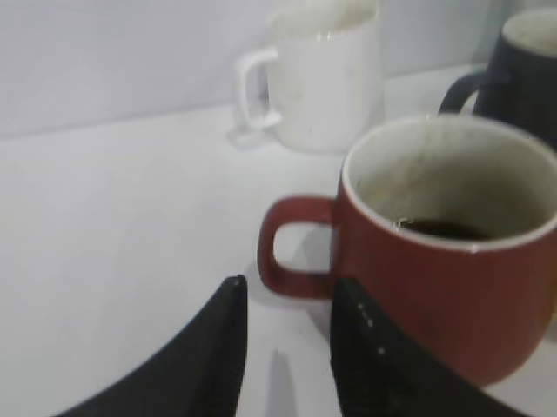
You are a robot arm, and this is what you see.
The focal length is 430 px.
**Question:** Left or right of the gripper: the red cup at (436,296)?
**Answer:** Right

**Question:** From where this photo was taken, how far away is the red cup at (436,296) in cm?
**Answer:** Around 13.5 cm

